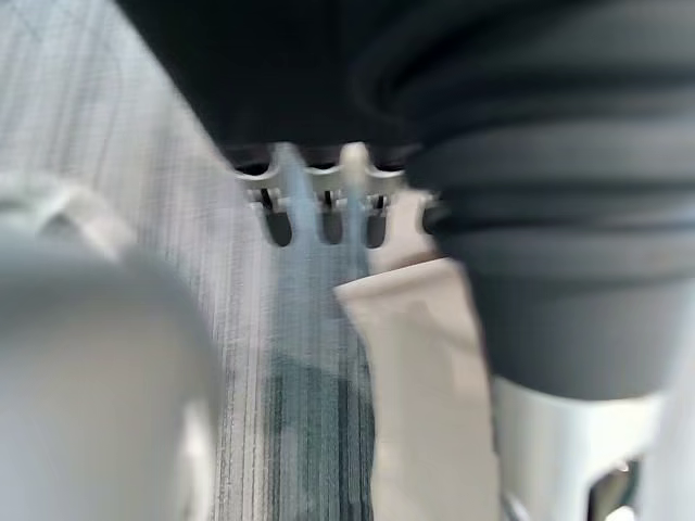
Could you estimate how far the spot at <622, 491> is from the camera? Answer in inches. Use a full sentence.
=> The spot at <622, 491> is at a depth of 3 in.
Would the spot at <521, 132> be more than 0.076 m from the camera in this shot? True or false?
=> false
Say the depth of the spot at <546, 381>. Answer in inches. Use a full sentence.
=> Relative to the camera, the spot at <546, 381> sits at a depth of 3 in.
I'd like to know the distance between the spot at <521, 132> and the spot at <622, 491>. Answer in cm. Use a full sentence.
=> The direct distance between the spot at <521, 132> and the spot at <622, 491> works out to 8 cm.
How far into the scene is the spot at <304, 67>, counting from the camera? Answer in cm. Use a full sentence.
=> From the lens, the spot at <304, 67> is about 7 cm away.
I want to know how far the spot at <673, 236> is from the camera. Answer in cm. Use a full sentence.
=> Seen from the camera, the spot at <673, 236> lies at a depth of 5 cm.
